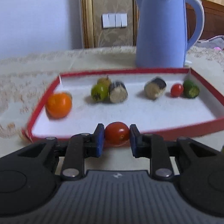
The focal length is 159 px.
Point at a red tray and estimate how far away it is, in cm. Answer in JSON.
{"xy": [197, 127], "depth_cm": 19.1}
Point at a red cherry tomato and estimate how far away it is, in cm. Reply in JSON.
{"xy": [116, 133], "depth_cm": 13.5}
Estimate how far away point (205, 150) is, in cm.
7.6
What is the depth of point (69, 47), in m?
1.044
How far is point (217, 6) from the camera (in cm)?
122.9
